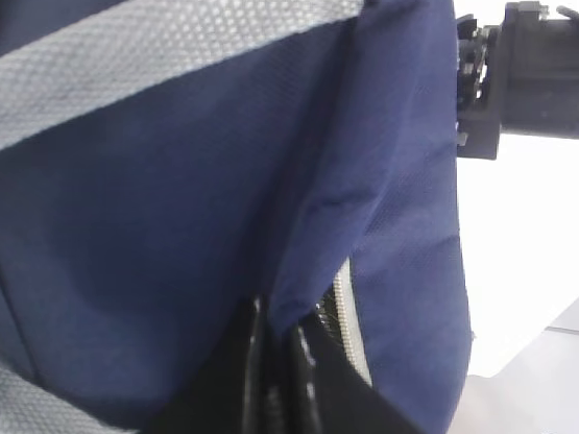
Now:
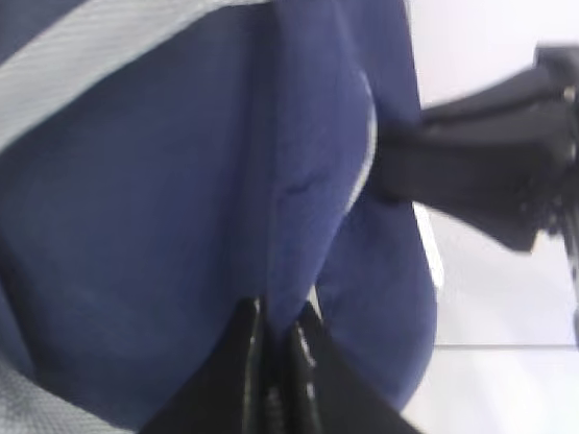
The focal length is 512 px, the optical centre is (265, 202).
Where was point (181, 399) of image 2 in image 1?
on the gripper
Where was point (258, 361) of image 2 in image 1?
on the gripper
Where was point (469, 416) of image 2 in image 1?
out of view
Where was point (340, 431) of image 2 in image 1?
on the gripper
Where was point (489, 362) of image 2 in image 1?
out of view
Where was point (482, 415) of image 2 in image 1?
out of view
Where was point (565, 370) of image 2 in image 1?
out of view
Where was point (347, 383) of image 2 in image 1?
on the gripper
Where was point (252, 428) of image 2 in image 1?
on the gripper
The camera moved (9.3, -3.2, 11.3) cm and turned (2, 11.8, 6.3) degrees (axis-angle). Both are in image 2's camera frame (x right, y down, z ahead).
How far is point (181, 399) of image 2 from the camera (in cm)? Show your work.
In image 1: it moves with the camera, so can't triangulate
Depth by eye ~ 7.8 cm
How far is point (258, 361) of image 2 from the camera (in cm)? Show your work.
In image 1: it moves with the camera, so can't triangulate
Depth by eye ~ 9.4 cm
